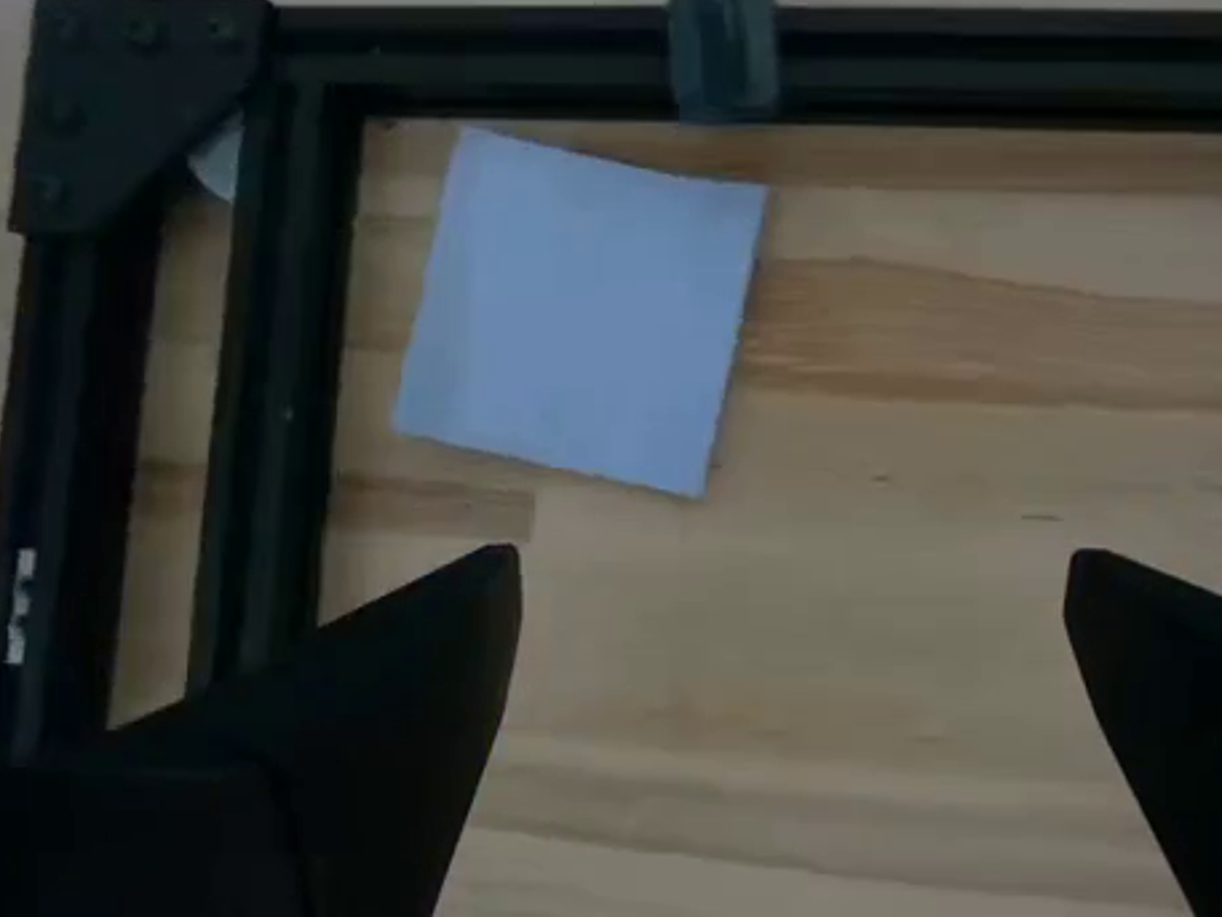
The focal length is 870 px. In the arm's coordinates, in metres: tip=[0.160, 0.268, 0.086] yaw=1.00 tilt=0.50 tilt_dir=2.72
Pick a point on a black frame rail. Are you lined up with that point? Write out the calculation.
Black frame rail: at (153, 62)
Going straight down, the gripper lands at: (806, 587)
Gap right in the image ≈ -0.150 m
Gap up in the image ≈ 0.120 m
Image right, in the arm's axes = (cos(yaw), sin(yaw)) = (cos(1.00), sin(1.00)) = (0.540, 0.841)
Image up, in the arm's axes = (-sin(yaw), cos(yaw)) = (-0.841, 0.540)
Move = gap right × image right + gap up × image up = -0.150 × (0.540, 0.841) + 0.120 × (-0.841, 0.540) = (-0.182, -0.061) m
Target = tip + move = (0.160, 0.268) + (-0.182, -0.061) = (-0.022, 0.207) m
Length of the move = √((-0.182)² + (-0.061)²) = 0.192 m
Lined up (within 0.02 m)? 0.192 ≥ 0.02, so no
